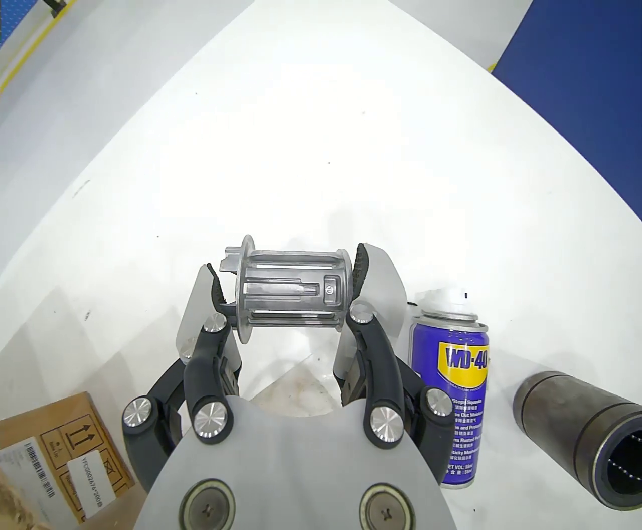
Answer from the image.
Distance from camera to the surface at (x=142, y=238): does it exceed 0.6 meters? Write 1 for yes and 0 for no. 0
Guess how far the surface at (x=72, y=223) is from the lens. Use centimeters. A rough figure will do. 26
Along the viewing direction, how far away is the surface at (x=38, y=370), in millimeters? 263
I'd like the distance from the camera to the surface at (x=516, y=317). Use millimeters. 163
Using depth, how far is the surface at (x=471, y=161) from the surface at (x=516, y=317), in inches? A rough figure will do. 5
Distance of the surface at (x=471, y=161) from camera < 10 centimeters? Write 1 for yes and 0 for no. 0
